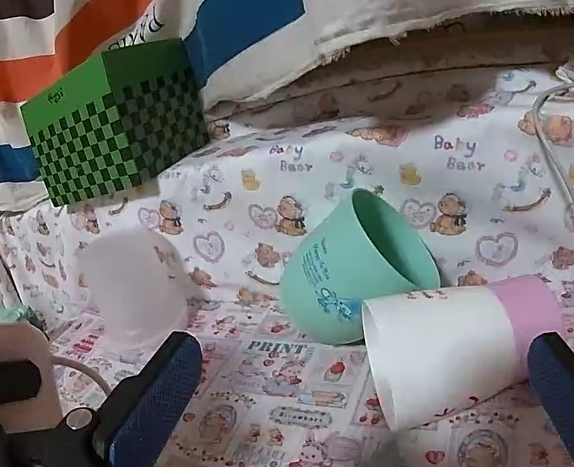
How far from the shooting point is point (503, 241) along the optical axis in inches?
11.09

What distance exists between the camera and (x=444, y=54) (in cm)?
34.3

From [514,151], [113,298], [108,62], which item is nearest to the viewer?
[514,151]

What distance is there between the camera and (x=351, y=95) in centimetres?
38.1

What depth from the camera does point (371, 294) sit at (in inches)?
9.36

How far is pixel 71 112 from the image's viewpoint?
0.348m

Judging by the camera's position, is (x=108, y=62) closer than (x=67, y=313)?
Yes

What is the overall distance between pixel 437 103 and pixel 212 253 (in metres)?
0.265

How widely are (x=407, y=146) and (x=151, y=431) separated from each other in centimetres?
25.3

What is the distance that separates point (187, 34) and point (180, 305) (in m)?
0.292

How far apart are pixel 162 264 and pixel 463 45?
377 millimetres

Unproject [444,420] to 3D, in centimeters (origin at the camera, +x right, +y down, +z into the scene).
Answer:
(9.0, 11.4, 20.3)

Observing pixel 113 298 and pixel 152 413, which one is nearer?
pixel 152 413

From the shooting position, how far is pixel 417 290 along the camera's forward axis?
0.211 metres

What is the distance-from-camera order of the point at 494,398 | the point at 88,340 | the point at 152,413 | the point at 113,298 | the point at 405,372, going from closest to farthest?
1. the point at 152,413
2. the point at 405,372
3. the point at 494,398
4. the point at 113,298
5. the point at 88,340

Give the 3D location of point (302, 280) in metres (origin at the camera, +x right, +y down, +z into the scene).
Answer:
(0.010, 0.032, 0.266)

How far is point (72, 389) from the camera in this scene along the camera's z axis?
330 mm

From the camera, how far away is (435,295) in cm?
20.0

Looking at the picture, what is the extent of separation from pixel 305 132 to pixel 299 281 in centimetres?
14.7

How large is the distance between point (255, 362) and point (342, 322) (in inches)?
3.80

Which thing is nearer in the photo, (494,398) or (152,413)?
(152,413)

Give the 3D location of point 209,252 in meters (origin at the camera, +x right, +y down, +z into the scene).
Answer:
(-0.079, 0.019, 0.391)

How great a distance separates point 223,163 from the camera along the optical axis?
341 mm
